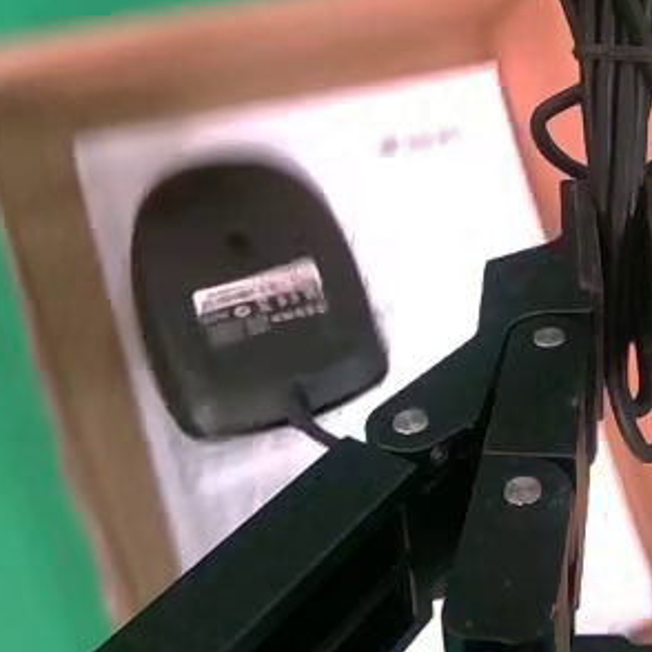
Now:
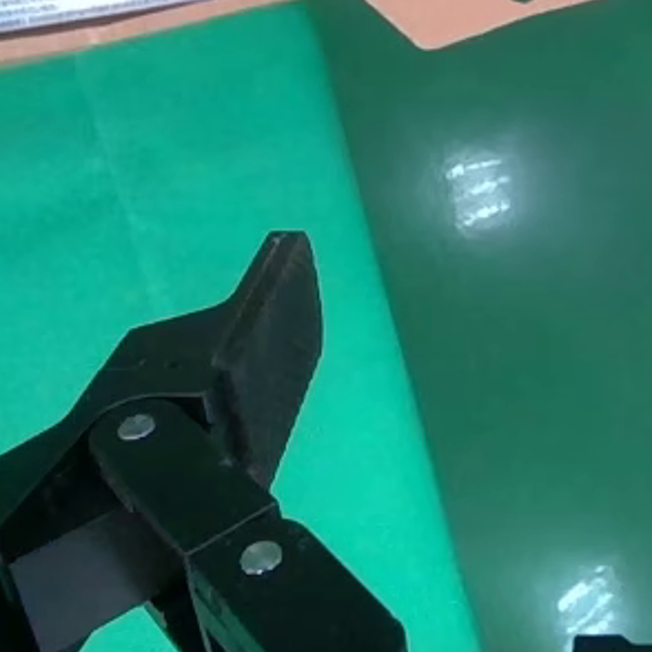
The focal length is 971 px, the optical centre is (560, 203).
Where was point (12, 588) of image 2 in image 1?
on the gripper
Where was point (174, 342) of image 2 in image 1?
on the gripper
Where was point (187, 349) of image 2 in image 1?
on the gripper
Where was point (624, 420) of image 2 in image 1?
out of view
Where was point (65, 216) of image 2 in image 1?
out of view
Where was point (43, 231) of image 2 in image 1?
out of view
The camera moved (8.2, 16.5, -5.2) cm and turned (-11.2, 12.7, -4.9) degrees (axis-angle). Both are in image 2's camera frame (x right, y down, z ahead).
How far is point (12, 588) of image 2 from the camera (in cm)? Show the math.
Match in image 1: it moves with the camera, so can't triangulate
Depth: about 8.8 cm
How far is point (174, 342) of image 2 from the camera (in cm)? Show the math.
Match in image 1: it moves with the camera, so can't triangulate
Depth: about 11.5 cm
